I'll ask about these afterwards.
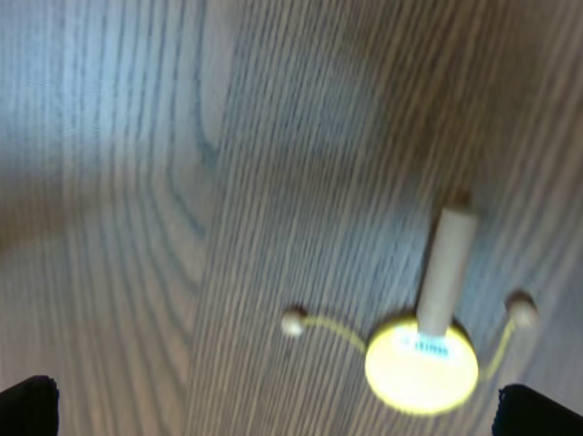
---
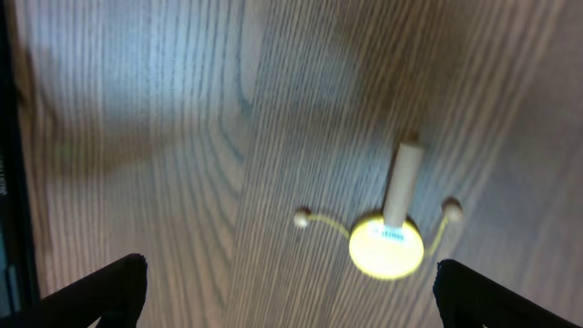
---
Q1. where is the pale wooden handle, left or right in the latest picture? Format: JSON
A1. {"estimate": "right"}

